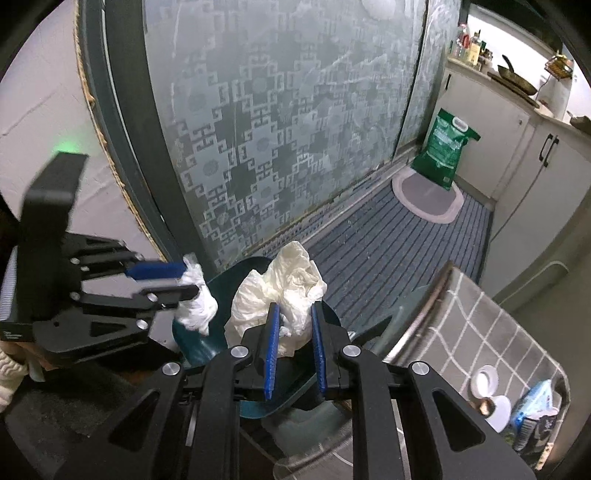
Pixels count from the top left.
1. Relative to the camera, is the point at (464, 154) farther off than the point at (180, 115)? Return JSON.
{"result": true}
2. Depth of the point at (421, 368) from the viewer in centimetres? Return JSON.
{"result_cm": 6.3}
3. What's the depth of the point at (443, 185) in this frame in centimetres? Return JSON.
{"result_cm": 105.8}
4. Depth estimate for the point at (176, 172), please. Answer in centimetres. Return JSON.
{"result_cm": 29.7}
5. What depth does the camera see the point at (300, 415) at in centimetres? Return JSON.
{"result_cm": 21.5}
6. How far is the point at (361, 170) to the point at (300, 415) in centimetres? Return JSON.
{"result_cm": 77.3}
